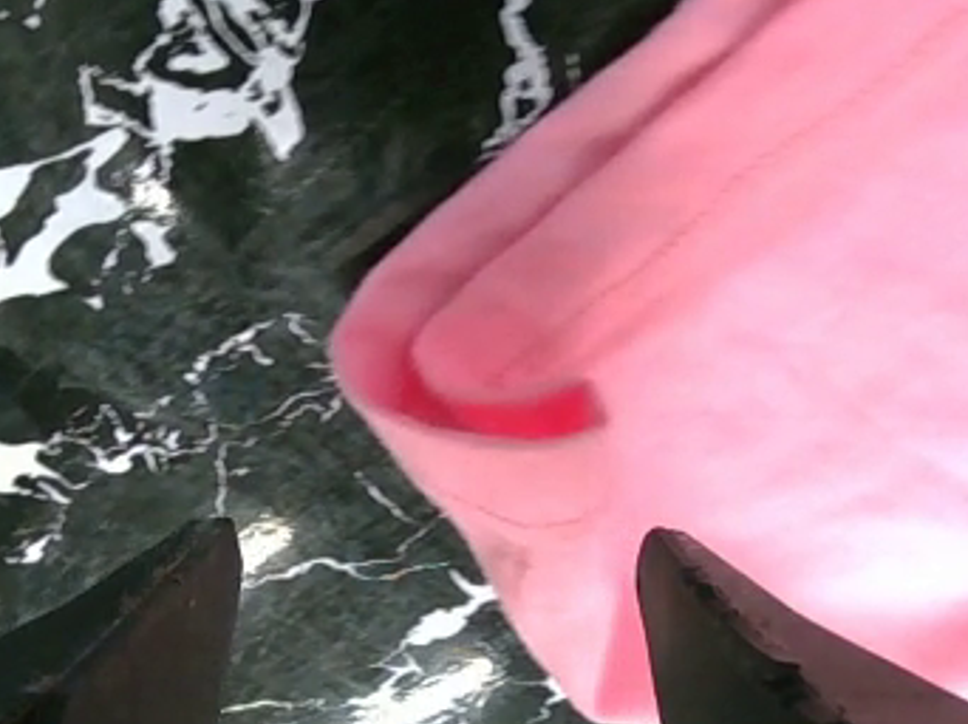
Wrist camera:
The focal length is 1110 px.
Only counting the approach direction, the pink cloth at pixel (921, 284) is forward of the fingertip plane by 1.8 in.
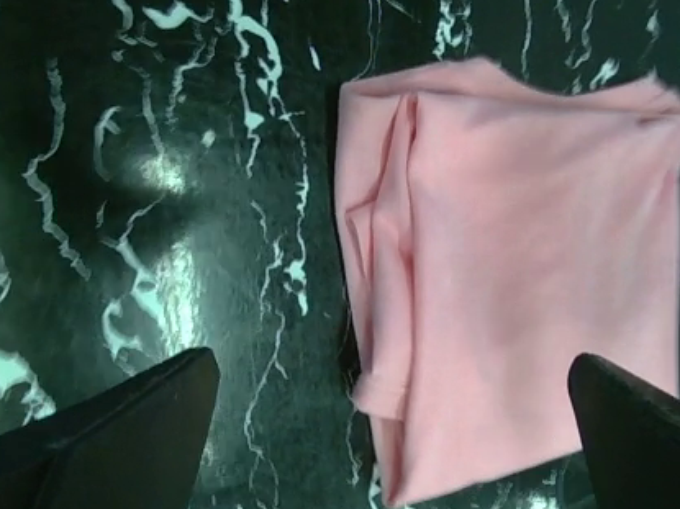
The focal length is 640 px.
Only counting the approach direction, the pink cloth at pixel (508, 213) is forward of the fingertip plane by 6.0 in.
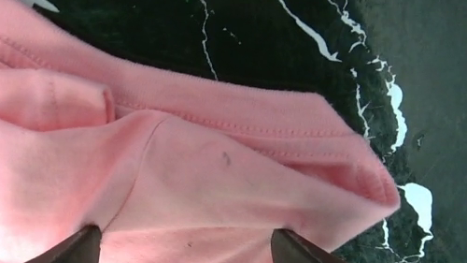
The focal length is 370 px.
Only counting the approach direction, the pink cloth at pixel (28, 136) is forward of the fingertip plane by 0.5 in.
